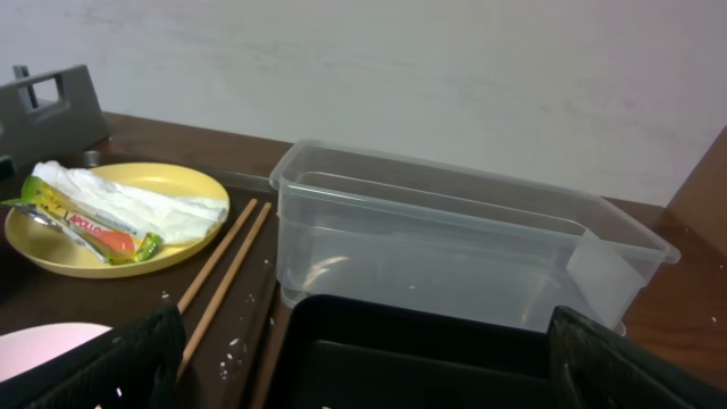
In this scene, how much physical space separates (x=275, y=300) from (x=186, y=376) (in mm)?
89

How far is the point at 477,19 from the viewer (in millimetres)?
508

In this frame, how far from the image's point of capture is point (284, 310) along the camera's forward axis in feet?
1.01

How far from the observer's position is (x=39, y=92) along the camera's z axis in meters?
0.41

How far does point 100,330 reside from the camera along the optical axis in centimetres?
22.1

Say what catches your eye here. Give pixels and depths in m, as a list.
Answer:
- plate [46, 233]: 0.332 m

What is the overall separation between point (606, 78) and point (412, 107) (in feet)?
0.94

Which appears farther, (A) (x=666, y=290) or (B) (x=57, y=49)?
(B) (x=57, y=49)

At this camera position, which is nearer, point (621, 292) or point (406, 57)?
point (621, 292)

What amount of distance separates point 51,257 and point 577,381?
38.6 centimetres

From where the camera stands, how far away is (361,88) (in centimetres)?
55.9

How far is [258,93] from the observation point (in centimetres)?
57.0

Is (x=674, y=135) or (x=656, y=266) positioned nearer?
(x=656, y=266)

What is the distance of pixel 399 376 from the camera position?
274mm

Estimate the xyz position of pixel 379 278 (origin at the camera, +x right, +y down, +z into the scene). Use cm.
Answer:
(1.6, 6.1, 29.6)

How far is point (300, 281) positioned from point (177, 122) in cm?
43.2

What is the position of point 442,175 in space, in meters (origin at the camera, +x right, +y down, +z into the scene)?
(0.085, -0.028, 0.380)

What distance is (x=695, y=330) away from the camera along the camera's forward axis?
0.38 metres
